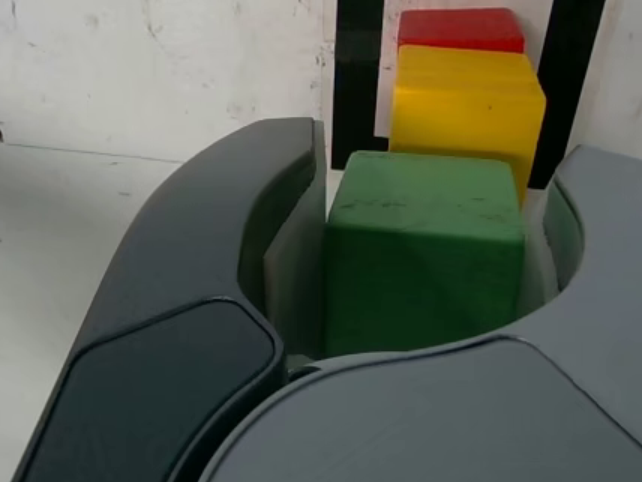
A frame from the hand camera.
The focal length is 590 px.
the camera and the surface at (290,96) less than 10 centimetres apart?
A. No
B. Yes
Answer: A
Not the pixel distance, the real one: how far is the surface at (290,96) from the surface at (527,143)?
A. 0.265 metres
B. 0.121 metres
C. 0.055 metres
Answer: B
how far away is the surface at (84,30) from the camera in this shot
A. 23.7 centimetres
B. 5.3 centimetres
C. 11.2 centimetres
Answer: A
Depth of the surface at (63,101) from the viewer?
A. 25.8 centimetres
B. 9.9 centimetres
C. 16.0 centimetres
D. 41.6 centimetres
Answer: A
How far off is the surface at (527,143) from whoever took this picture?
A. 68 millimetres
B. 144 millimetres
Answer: B
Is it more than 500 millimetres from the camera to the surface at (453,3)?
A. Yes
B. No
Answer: B
